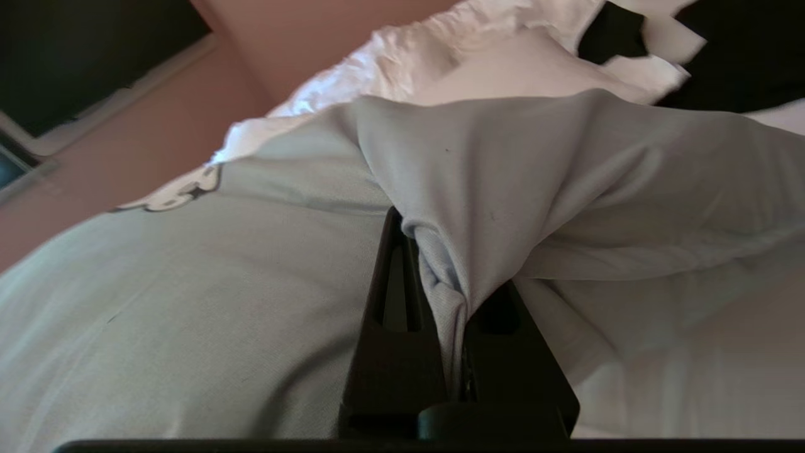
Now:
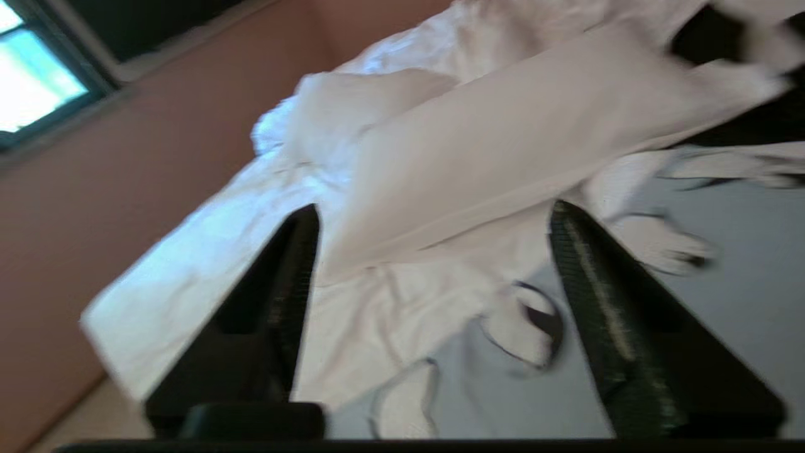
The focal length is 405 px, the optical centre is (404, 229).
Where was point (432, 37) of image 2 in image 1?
[357, 70]
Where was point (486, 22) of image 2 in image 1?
[404, 50]
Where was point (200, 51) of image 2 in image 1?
[125, 115]
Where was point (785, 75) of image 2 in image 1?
[681, 65]
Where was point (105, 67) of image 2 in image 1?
[19, 143]
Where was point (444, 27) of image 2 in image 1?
[368, 60]
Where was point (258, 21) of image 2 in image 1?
[185, 77]
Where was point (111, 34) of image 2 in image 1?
[20, 108]
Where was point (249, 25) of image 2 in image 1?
[177, 82]
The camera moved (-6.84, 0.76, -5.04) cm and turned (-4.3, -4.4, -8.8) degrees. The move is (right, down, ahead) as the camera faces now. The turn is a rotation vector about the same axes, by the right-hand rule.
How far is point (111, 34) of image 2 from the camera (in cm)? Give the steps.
In image 1: (20, 108)
Lens distortion: small
Corrected for the turn = (20, 108) rotated by (4.3, 4.4, 8.8) degrees = (89, 30)
Parallax in x = 89 - 111 = -22 px
Pixels from centre = 89 - 404 = -315 px
Depth = (focal length × move right - pixels from centre × move ahead) / parallax = (405 × (-6.84) - (-315) × (-5.04)) / (-22) = (-2770.2 - 1587.6) / (-22) = -4357.8 / (-22) = 198.1 cm
